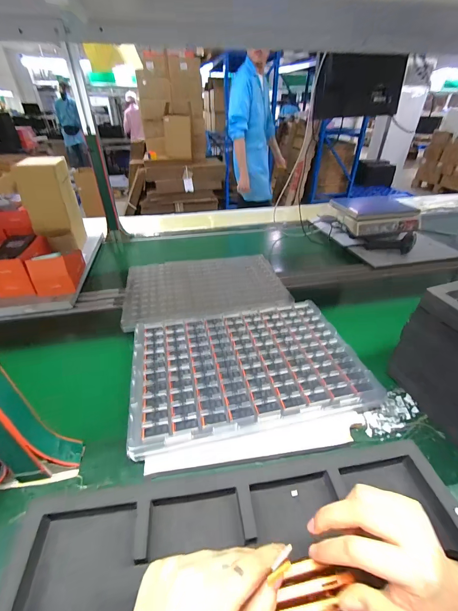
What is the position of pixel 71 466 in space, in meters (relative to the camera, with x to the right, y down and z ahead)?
(-0.246, 0.252, 0.428)

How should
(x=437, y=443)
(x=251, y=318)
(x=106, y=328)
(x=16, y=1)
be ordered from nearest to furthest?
1. (x=437, y=443)
2. (x=251, y=318)
3. (x=106, y=328)
4. (x=16, y=1)

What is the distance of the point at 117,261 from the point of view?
127.9cm

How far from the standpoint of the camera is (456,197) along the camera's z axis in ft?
5.71

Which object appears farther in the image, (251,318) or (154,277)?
(154,277)

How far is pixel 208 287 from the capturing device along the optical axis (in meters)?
0.79

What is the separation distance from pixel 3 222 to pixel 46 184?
0.22 meters

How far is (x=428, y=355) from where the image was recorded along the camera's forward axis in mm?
502

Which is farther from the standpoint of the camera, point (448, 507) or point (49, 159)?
point (49, 159)

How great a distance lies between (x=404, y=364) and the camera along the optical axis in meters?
0.55

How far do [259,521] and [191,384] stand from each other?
24.0cm

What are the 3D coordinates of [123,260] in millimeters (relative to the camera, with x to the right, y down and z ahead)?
(-498, -211, 1287)

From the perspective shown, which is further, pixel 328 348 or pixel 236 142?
pixel 236 142

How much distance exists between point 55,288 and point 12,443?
0.52 meters

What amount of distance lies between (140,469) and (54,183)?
91.2cm

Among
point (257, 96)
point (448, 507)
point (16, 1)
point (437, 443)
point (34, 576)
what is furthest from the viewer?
point (257, 96)

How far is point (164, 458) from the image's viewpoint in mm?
419

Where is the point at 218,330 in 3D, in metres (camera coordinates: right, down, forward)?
(-0.024, 0.059, 0.636)

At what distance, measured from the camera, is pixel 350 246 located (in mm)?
1154

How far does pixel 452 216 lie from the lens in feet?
4.54

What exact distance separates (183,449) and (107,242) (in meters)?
1.06

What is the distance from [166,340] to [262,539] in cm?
39.3

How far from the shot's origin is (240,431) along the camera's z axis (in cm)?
44.4
